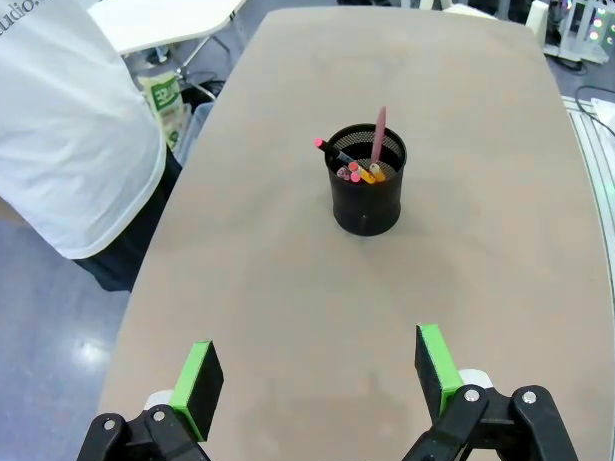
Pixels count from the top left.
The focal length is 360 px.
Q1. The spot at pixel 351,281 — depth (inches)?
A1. 15.6 inches

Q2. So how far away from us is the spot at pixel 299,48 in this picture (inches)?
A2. 25.1 inches

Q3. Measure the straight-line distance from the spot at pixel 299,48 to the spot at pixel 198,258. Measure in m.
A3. 0.448 meters

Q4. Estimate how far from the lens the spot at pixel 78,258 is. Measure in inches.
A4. 20.8 inches

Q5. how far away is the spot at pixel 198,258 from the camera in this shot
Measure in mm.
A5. 443 millimeters

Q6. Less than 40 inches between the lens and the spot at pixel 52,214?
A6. Yes

